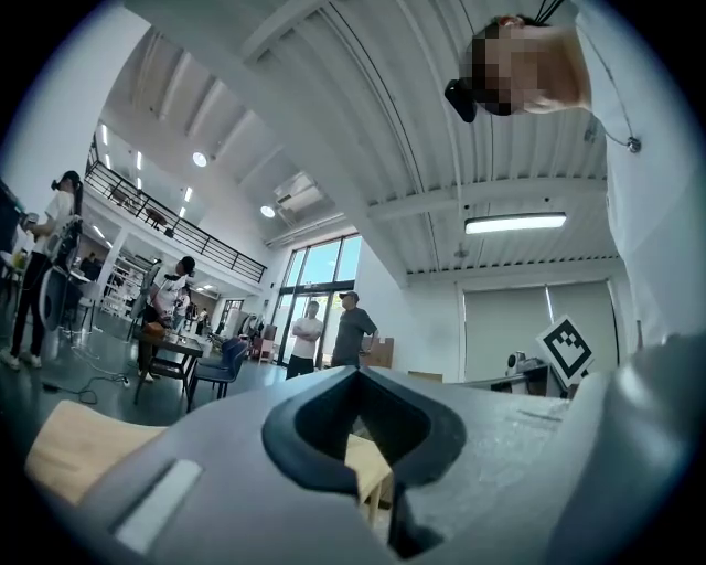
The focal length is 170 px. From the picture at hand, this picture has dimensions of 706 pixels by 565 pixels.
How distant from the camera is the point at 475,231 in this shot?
1497 mm

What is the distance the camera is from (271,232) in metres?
6.716

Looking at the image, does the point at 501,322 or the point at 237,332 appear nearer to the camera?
the point at 501,322

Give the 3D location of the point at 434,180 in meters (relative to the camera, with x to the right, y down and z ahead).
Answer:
(0.797, -1.064, 1.435)

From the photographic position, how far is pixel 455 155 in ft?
3.144

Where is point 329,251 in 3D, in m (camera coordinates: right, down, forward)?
(-0.886, -1.172, 5.583)

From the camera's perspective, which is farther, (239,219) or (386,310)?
(239,219)

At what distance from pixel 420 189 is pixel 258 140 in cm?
537.0

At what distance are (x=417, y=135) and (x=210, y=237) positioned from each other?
21.980 ft

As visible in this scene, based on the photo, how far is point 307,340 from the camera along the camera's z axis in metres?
2.253

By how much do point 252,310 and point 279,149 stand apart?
19.153ft

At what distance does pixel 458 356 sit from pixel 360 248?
3.402m

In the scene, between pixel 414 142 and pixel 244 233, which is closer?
pixel 414 142

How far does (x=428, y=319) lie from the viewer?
9.825 ft

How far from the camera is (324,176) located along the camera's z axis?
1348 mm

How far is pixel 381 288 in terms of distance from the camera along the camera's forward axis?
371.9 cm

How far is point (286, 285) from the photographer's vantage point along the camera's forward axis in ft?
19.580
